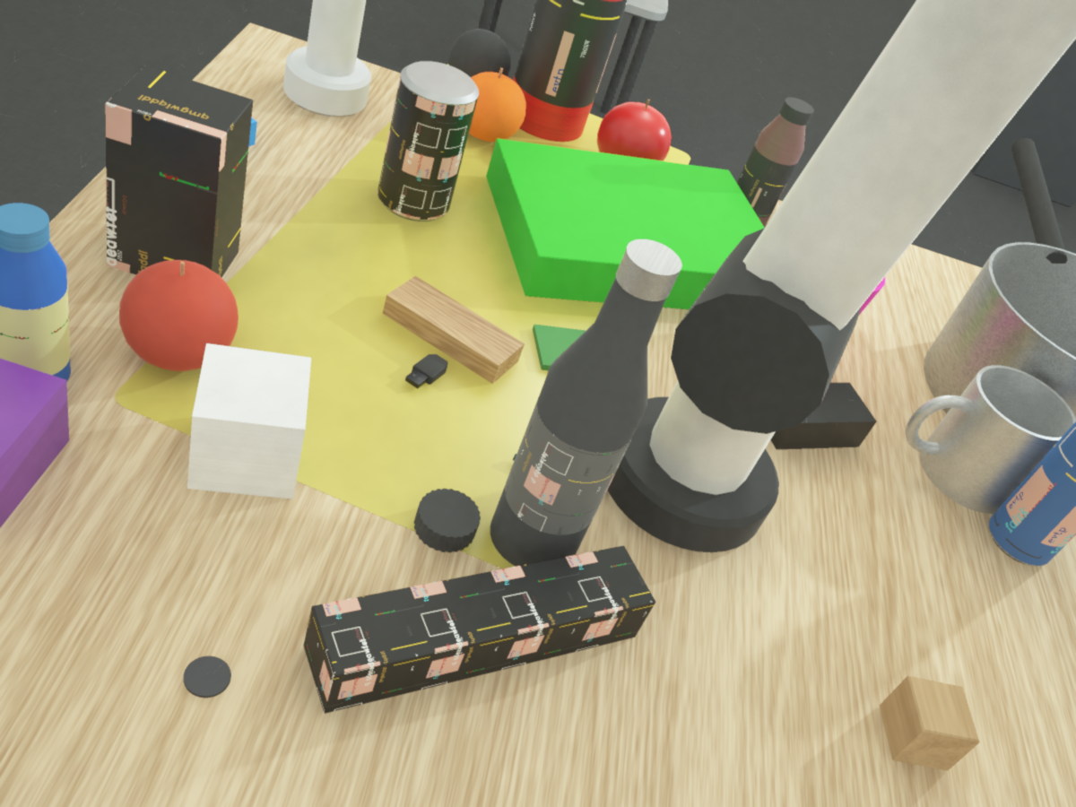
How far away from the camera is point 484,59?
3.464ft

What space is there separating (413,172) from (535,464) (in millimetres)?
366

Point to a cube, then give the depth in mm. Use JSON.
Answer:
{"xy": [248, 421], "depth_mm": 591}

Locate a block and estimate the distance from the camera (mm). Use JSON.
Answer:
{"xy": [453, 329], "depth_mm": 775}

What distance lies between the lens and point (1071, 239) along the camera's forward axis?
3244mm

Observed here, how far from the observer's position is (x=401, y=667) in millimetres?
541

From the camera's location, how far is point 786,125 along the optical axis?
991 mm

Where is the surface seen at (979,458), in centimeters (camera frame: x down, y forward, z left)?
(4.3, 79.5, -34.5)

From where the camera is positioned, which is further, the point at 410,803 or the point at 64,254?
the point at 64,254

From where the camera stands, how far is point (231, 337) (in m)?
0.682

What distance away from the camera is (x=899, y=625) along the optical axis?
0.708 m

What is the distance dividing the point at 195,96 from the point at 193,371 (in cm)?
18.8

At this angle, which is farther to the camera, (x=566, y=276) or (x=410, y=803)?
(x=566, y=276)

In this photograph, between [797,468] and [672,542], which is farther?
[797,468]

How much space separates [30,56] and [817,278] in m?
2.344

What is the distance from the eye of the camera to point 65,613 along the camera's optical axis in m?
0.544

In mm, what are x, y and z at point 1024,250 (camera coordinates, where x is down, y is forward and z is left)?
(-142, 945, -452)

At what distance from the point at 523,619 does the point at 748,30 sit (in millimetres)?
3661

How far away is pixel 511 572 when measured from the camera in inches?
23.46
